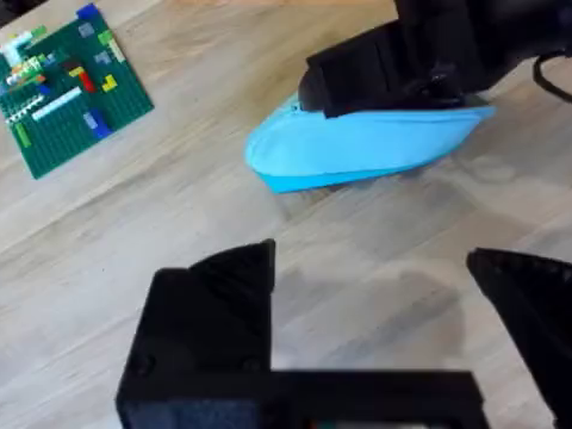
whether the bag located at (362, 143) is farther from the viewer than the surface at (518, 117)
Yes or no? no
Going by depth from the camera, is the surface at (353, 365) the nearer one relative to the surface at (126, 135)? Yes or no? yes
So how far away from us is the surface at (137, 311) in this picture? In mm, please. 454mm
I'm wondering how far the surface at (518, 117) is from the bag located at (362, 143). In mm, please. 188mm
Could you estimate how far the surface at (53, 204) is from the camera? In mm, please. 488mm
I need the actual distance from the surface at (559, 80) to the surface at (126, 135), not the on-screen one. In mm, please. 475mm
Roughly how far is the surface at (137, 311) from the surface at (353, 365) in the actual scene? In mm, please. 229mm
